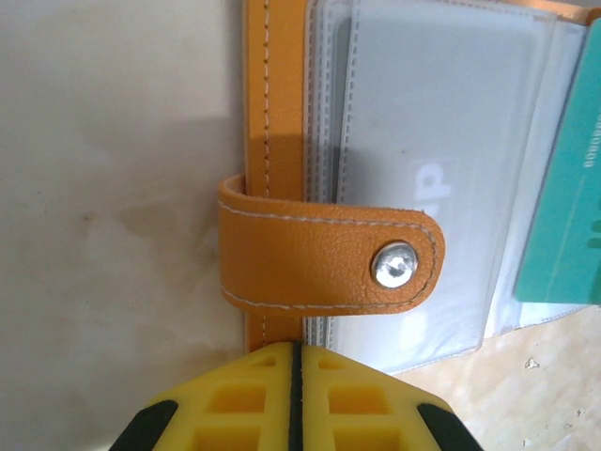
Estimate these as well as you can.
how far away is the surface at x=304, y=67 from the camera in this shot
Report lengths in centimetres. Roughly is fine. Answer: 7 cm
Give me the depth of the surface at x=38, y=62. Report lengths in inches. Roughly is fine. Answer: 2 in
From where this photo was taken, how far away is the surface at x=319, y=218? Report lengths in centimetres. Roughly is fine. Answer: 6 cm
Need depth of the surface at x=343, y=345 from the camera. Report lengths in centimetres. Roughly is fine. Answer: 9 cm
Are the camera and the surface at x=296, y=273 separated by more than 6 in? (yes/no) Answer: no
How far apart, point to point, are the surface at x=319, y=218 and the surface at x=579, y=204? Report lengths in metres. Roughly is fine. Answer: 0.10 m
